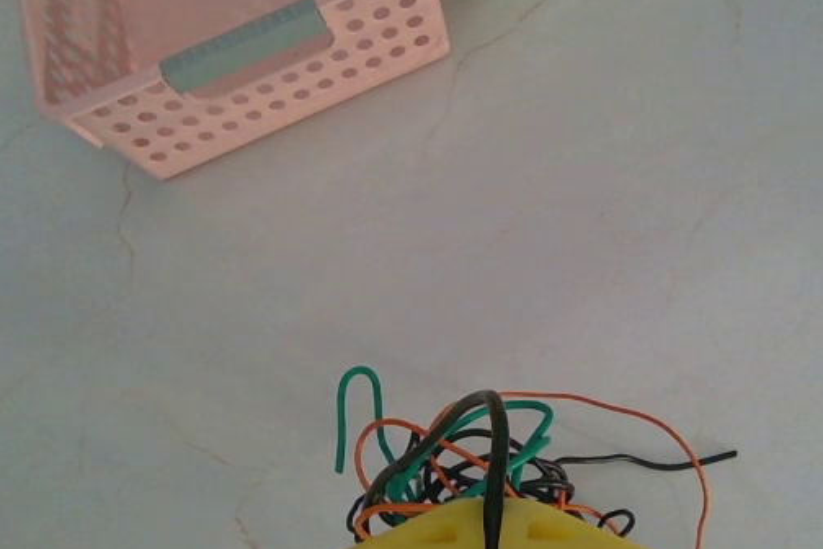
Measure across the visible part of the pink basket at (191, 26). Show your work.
Physical size: about 21.3 cm
Edges: (28, 40), (448, 40)
Apparent size = 448 - 28 = 420 px
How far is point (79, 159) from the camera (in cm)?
39.8
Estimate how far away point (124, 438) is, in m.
0.33
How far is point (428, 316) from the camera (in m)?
0.33
